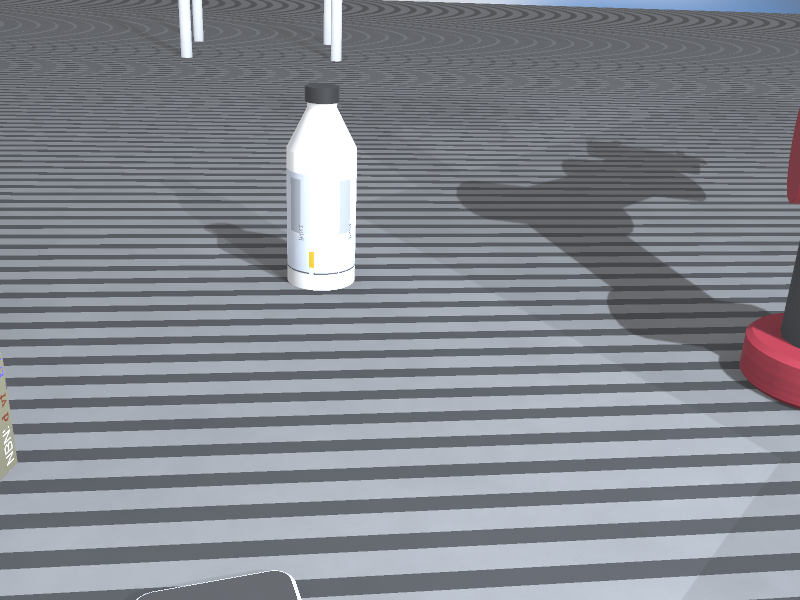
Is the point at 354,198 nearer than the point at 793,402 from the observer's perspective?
No

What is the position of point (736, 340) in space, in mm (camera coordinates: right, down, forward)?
(277, 33, 730)

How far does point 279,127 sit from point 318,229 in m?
0.744

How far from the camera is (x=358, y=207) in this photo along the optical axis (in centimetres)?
105.0

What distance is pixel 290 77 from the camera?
200.3 cm

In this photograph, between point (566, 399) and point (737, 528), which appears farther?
point (566, 399)

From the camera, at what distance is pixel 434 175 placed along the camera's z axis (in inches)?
47.62

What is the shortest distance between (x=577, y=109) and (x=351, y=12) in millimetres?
2355

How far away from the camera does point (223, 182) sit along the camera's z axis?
3.716ft

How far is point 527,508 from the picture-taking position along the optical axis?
1.641ft

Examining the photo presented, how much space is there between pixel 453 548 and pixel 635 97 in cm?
164.0

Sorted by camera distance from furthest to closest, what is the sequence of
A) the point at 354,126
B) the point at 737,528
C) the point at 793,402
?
the point at 354,126 > the point at 793,402 > the point at 737,528

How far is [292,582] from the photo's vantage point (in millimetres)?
423

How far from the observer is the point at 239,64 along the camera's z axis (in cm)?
217.2

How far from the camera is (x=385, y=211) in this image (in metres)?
1.039

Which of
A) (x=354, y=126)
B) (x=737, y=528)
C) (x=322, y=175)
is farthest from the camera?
(x=354, y=126)

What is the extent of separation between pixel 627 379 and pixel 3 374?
1.383 feet

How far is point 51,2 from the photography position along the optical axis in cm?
373.8

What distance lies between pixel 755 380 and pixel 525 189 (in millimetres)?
560

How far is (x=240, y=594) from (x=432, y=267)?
49.4 cm

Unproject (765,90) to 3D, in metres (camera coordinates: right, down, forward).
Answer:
(0.866, -0.497, 2.104)

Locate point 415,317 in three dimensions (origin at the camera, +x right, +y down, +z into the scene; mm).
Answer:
(13, 15, 749)

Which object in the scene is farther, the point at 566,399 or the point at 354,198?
the point at 354,198
